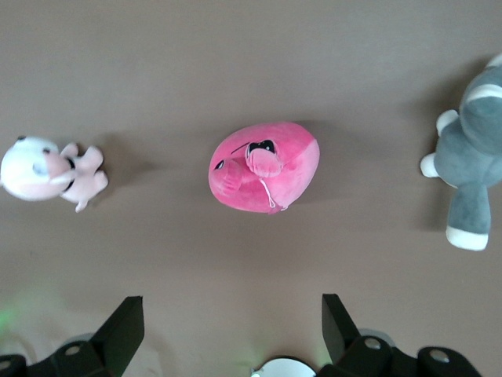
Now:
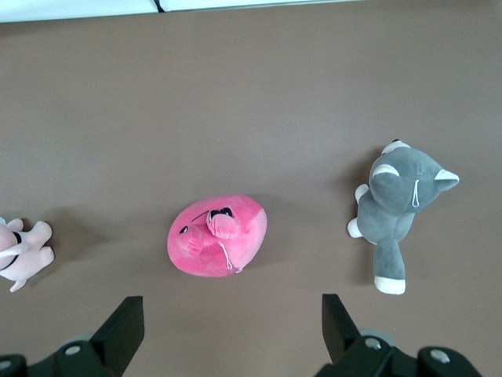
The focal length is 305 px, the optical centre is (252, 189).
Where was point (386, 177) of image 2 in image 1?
[488, 104]
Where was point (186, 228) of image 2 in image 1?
[222, 163]
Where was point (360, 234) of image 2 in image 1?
[436, 174]
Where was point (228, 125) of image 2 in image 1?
[278, 33]
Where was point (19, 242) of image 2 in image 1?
[72, 167]
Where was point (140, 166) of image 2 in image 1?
[180, 87]
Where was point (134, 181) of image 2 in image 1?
[175, 105]
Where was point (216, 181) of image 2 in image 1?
[264, 105]
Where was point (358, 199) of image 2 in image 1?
[440, 129]
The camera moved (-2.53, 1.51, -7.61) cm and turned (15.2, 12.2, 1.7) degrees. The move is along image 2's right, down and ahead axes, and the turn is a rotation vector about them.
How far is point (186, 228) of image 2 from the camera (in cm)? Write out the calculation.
Match in image 1: (222, 163)
Lens distortion: small
Without the rotation = (222, 163) rotated by (-15.2, -12.2, -1.7) degrees = (153, 248)
Shift in x = 153 - 186 = -33 px
Pixels from centre = 153 - 252 = -99 px
Depth = (focal length × move right - pixels from centre × move ahead) / shift = (305 × (-2.53) - (-99) × (-7.61)) / (-33) = (-771.65 - 753.39) / (-33) = -1525.04 / (-33) = 46.2 cm
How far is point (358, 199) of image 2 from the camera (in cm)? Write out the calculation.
Match in image 1: (440, 129)
Lens distortion: small
Without the rotation = (440, 129) rotated by (-15.2, -12.2, -1.7) degrees = (357, 209)
Shift in y = 209 - 199 = 10 px
Pixels from centre = 209 - 189 = 20 px
Depth = (focal length × move down - pixels from centre × move ahead) / shift = (305 × 1.51 - 20 × (-7.61)) / 10 = (460.55 - (-152.2)) / 10 = 612.75 / 10 = 61.3 cm
